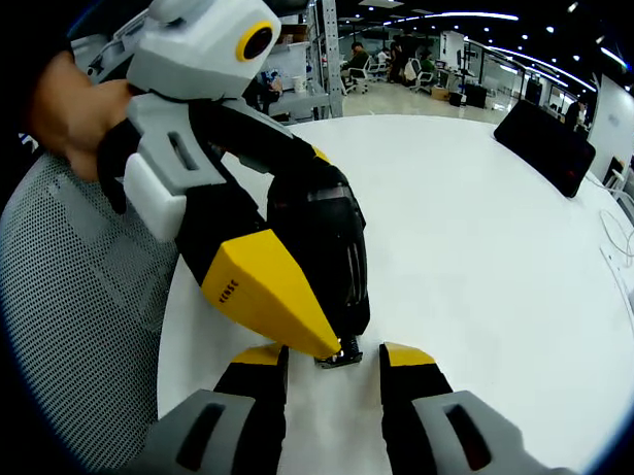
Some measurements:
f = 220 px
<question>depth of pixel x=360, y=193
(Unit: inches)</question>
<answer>9.0 in</answer>
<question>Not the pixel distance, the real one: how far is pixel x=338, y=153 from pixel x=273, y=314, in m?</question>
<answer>0.278 m</answer>
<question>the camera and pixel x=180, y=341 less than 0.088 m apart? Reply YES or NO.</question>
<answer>NO</answer>
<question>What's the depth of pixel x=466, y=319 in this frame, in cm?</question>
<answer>12.2 cm</answer>
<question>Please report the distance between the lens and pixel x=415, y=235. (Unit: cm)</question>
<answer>17.9 cm</answer>
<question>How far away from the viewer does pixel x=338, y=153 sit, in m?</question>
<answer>0.297 m</answer>
